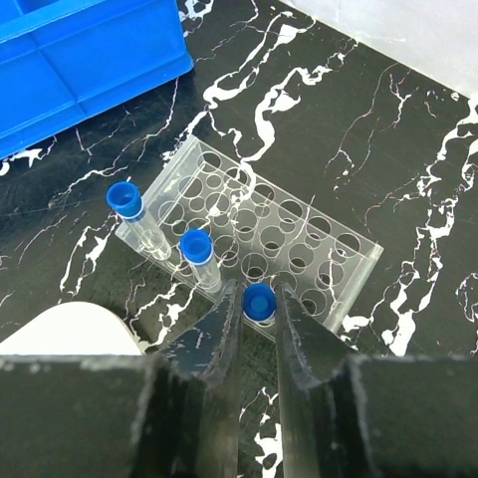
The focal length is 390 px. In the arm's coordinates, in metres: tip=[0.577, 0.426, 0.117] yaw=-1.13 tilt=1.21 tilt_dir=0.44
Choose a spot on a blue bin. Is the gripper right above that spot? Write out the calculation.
Blue bin: at (33, 67)
Spot straight below the gripper: (261, 294)
Offset right in the picture ≈ -0.130 m
Offset up in the picture ≈ 0.135 m
Picture right, in the arm's axes = (cos(yaw), sin(yaw)) = (cos(-1.13), sin(-1.13)) = (0.427, -0.904)
Picture up, in the arm's axes = (-sin(yaw), cos(yaw)) = (0.904, 0.427)
Move = offset right * picture right + offset up * picture up = -0.130 * (0.427, -0.904) + 0.135 * (0.904, 0.427) = (0.067, 0.175) m
New position = tip + move = (0.577, 0.426) + (0.067, 0.175) = (0.644, 0.601) m
Distance to move = sqrt(0.067^2 + 0.175^2) = 0.187 m
Lined up (within 0.02 m)? 0.187 >= 0.02, so no
